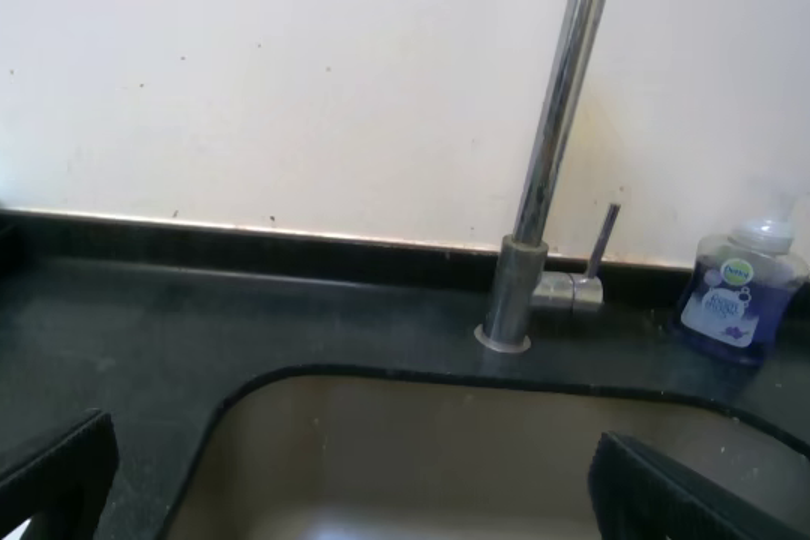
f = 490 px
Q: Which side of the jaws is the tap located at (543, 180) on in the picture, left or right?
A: Right.
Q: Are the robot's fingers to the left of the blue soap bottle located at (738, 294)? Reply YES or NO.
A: YES.
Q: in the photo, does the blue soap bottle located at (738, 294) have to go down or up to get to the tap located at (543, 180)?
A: Up.
